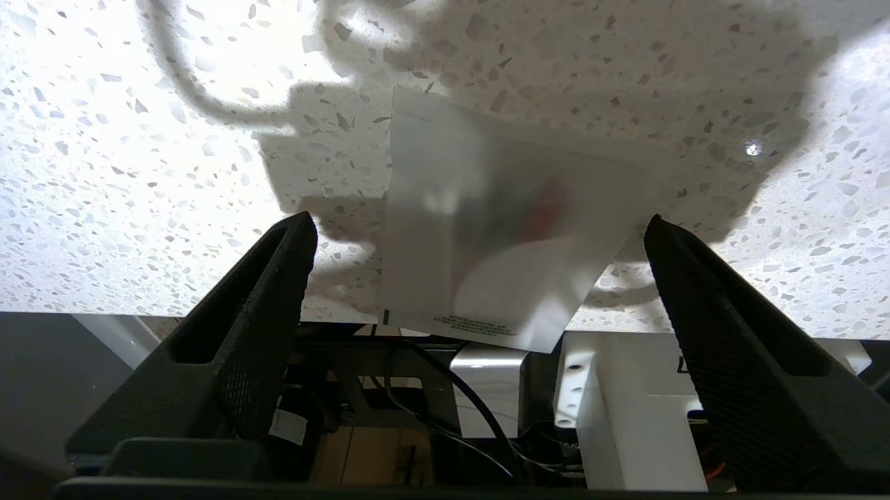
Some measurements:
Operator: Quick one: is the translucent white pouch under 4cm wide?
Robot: no
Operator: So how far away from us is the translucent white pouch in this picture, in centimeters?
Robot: 11.8cm
